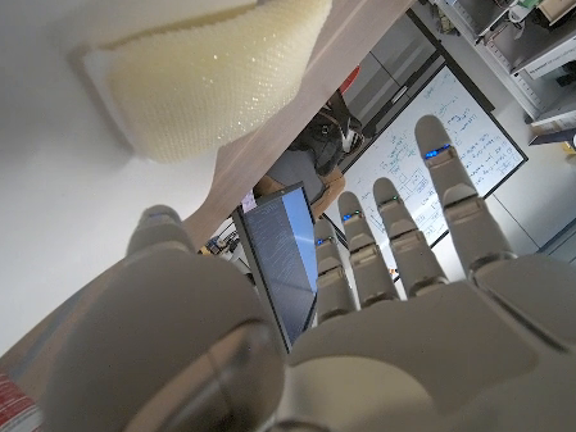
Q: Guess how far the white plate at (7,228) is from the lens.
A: roughly 12.8 centimeters
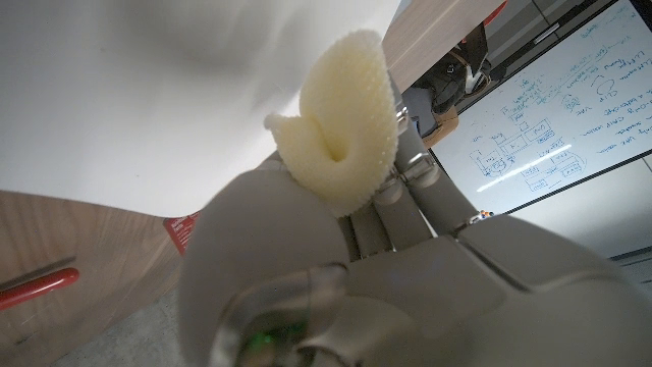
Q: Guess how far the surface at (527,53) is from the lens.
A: roughly 144.7 centimeters
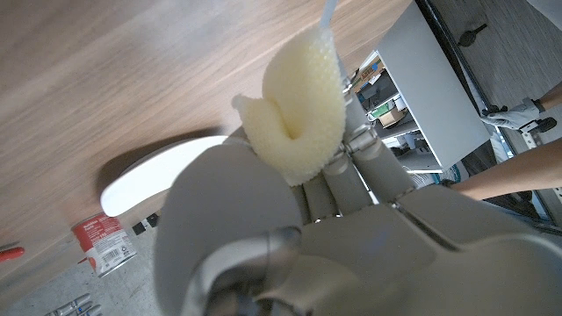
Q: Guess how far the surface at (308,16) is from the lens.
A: roughly 21.4 centimeters
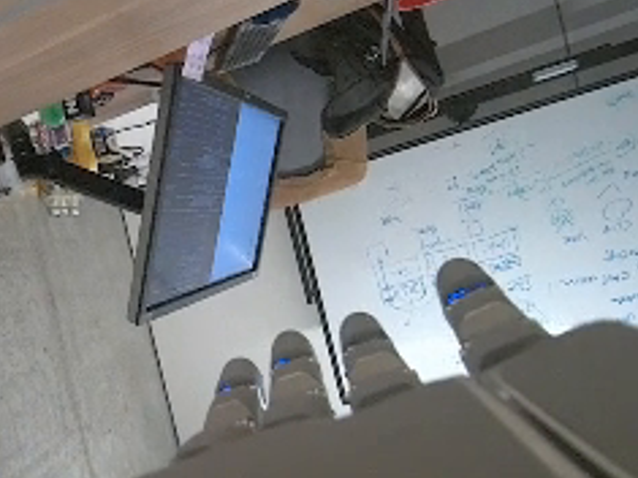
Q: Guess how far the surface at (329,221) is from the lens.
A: roughly 230.7 centimeters
